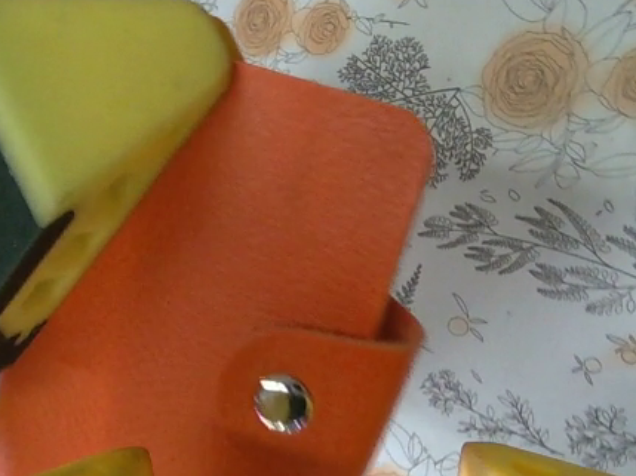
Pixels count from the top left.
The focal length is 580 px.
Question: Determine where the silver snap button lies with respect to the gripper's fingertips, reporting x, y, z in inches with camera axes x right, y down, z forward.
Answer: -0.1, -0.4, 0.2

